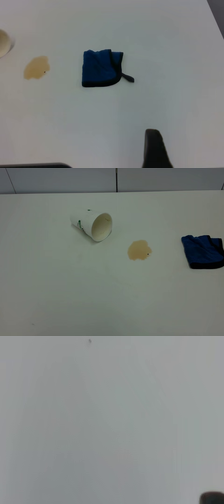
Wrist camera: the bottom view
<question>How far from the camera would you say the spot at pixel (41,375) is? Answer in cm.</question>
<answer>57.3</answer>
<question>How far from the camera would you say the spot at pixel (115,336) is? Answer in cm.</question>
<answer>58.7</answer>
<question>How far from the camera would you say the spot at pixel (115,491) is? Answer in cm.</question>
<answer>51.5</answer>
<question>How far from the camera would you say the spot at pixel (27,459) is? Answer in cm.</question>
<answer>53.5</answer>
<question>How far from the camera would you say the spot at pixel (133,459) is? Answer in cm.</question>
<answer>52.6</answer>
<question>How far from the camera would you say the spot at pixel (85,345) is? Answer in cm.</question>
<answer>58.6</answer>
